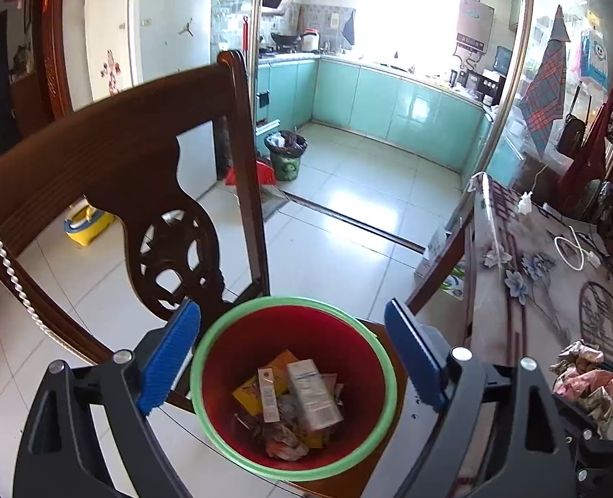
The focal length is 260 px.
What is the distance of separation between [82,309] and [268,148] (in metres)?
1.45

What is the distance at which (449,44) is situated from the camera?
5.803 ft

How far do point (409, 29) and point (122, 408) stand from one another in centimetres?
315.1

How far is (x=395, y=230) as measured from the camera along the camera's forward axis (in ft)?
5.02

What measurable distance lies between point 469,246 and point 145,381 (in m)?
0.64

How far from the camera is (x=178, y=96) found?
25.4cm

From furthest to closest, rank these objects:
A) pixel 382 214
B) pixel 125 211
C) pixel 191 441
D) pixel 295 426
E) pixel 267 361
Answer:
pixel 382 214, pixel 191 441, pixel 267 361, pixel 295 426, pixel 125 211

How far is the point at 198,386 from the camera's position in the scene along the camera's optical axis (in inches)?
10.28

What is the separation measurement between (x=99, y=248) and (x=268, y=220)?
1027mm

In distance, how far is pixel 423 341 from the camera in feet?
0.28

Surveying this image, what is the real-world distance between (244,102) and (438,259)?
0.73 meters

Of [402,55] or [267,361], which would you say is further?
[402,55]

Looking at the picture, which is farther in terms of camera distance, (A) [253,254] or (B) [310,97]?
(B) [310,97]

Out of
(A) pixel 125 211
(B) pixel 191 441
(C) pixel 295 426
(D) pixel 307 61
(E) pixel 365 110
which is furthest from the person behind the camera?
(E) pixel 365 110

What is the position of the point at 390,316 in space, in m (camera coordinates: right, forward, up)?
(0.037, 0.110, -0.030)

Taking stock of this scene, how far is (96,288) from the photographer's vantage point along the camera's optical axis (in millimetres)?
996

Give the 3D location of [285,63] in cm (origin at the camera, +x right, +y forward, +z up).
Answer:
(-14.9, 169.8, 146.4)

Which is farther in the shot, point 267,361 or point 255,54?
point 255,54

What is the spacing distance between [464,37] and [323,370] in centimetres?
300.1

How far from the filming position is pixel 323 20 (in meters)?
2.15

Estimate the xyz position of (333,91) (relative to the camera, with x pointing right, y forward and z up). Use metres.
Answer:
(0.286, 2.305, 1.578)

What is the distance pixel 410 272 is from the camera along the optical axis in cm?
131.8

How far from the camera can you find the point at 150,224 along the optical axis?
11.03 inches
